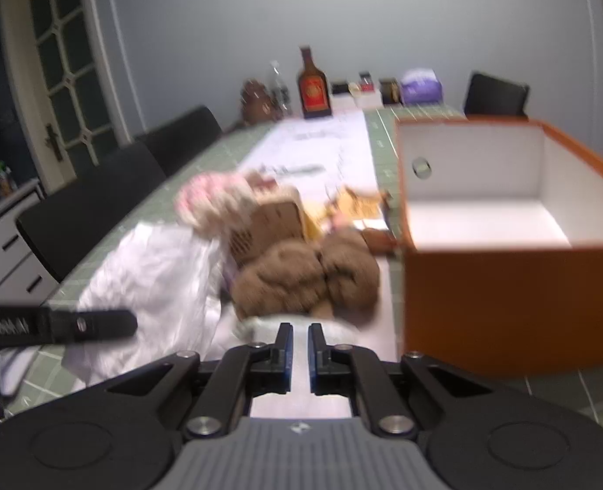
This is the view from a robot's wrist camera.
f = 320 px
[request] What is the distance between the camera and the brown plush @ (306, 273)? Tell me briefly.
[reply] Estimated at 266mm.
[request] Point (508, 227) or point (463, 250): which one is nearer the camera? Answer in a sentence.
[reply] Pretty sure it's point (463, 250).
[request] Find the difference in distance from the camera, point (541, 46) versus point (437, 225). Tell me briefly.
[reply] Estimated 485mm.
[request] distance from camera to point (458, 234)? Tell me briefly.
[reply] Depth: 352mm.
[request] How far from the camera would you say point (292, 77) is? Tell me briefly.
[reply] 1124mm from the camera.
